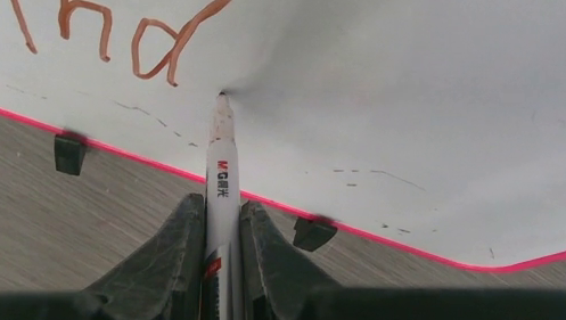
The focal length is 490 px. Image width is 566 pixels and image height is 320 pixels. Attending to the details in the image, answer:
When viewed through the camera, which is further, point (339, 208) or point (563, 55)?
point (339, 208)

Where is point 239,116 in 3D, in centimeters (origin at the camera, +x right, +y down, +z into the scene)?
(-1.8, -1.7, 19.8)

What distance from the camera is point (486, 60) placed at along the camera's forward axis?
141 millimetres

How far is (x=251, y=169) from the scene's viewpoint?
239 mm

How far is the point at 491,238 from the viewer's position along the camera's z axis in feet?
0.802

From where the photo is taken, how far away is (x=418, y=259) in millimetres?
330

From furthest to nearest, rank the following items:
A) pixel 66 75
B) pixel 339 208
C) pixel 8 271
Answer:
1. pixel 8 271
2. pixel 339 208
3. pixel 66 75

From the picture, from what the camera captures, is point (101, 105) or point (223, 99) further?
point (101, 105)

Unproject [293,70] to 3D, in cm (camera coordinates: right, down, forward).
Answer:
(0.3, -3.0, 16.3)

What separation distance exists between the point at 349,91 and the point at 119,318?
137mm

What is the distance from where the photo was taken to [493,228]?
234 mm

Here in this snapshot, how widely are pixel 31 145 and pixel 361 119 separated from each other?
0.661 ft

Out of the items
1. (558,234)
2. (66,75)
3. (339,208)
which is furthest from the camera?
(339,208)

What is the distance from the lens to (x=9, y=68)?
207 millimetres

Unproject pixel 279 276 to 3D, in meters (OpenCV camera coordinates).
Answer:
(-0.001, 0.020, 0.087)

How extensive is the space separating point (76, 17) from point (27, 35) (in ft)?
0.108

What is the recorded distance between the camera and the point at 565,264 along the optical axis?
1.117 feet

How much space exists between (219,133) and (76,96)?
9.4cm

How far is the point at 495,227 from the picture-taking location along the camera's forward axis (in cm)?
23.3

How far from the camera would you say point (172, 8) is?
0.149 m

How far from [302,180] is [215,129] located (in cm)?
8.4

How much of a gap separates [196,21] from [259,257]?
0.087m
